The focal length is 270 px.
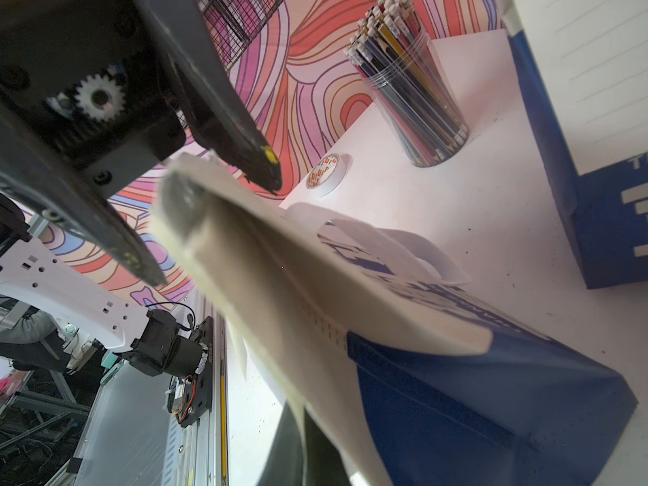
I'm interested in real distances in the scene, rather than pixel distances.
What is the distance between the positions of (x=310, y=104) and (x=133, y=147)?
0.611 m

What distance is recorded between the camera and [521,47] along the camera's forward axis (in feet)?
0.431

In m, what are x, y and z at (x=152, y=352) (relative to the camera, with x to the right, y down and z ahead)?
(-0.289, 0.171, 0.440)

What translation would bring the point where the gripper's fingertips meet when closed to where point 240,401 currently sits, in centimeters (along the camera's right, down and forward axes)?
(-12.0, 17.1, 30.4)

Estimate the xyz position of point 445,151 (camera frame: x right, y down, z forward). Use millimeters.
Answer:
(166, -118, 386)

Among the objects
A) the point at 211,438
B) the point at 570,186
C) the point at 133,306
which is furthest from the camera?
the point at 133,306

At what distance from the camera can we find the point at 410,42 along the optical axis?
30.4cm

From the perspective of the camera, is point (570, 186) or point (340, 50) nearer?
point (570, 186)

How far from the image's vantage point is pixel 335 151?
0.645m

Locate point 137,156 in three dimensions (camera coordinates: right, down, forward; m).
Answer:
(-0.096, -0.041, 0.133)

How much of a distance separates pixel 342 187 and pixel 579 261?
1.246 feet

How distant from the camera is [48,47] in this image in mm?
89

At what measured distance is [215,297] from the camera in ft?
0.211

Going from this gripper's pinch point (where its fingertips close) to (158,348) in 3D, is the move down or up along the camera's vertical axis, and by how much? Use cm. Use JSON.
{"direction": "down", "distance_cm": 11.7}

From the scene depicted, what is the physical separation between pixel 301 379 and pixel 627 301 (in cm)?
26.1

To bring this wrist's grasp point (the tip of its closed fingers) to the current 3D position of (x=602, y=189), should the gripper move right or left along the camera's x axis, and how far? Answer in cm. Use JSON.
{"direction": "right", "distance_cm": 15.9}

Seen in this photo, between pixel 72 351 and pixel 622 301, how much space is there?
1.658m

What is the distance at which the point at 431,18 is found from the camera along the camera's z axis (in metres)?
0.589

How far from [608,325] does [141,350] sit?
55.7cm

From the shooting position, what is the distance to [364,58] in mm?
317

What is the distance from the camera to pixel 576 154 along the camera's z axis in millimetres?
147

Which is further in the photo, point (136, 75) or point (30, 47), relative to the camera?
point (136, 75)

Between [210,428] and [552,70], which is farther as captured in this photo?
[210,428]

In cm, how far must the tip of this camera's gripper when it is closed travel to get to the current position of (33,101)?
14.1

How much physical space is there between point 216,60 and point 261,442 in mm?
382

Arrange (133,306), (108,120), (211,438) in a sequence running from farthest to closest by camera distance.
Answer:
(133,306)
(211,438)
(108,120)

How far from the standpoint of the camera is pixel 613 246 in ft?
0.614
